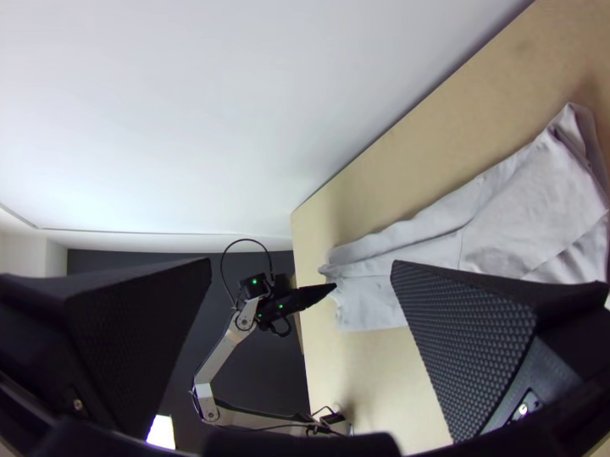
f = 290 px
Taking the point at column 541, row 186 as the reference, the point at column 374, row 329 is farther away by 12.9 in.
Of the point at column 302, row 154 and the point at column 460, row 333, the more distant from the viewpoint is the point at column 302, row 154.
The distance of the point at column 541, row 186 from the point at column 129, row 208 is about 41.5 in.
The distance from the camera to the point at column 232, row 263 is 74.0 in.
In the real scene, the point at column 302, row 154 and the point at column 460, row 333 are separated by 23.7 in, point to point.
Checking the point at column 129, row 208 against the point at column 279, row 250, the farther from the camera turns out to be the point at column 279, row 250.
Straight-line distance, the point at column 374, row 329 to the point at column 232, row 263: 57.1 in.
